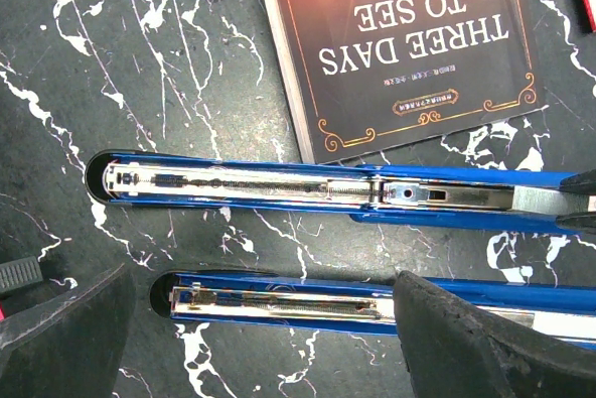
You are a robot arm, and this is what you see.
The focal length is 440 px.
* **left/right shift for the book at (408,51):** Right by 7.8cm
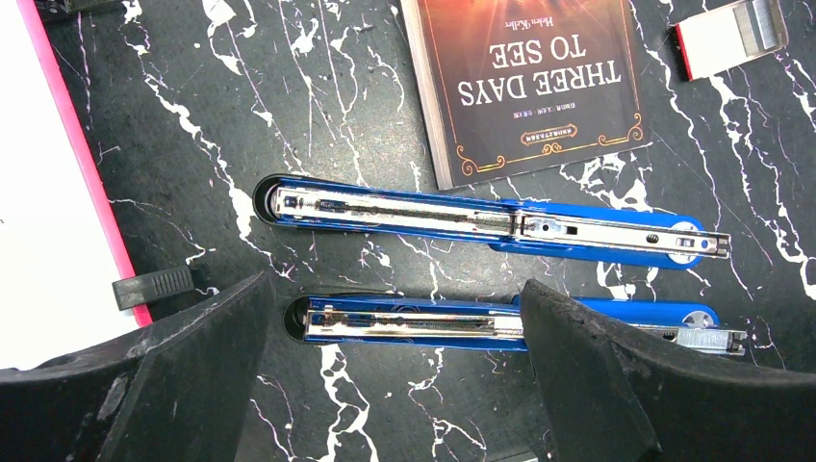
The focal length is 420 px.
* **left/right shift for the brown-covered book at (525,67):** Right by 7.6cm
